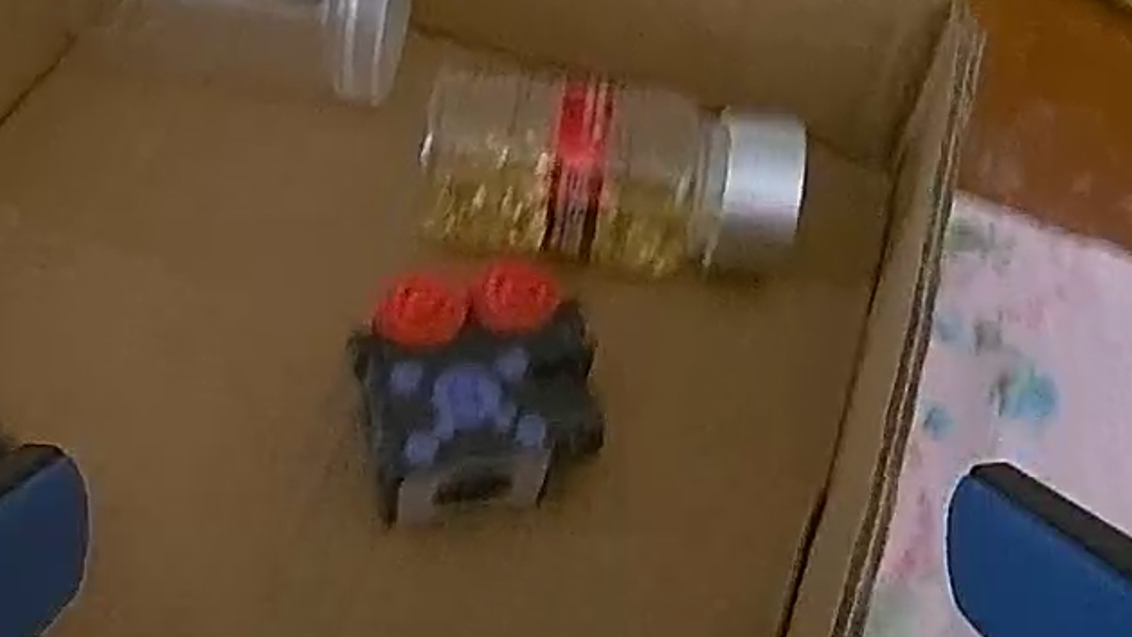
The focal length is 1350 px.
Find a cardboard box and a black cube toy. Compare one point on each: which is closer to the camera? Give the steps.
Cardboard box: at (132, 267), depth ≈ 33.2 cm
Black cube toy: at (472, 380), depth ≈ 27.8 cm
Comparison: 27.8 < 33.2
Closer to the camera: black cube toy
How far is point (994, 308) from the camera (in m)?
0.360
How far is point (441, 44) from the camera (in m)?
0.404
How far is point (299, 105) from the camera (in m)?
0.378
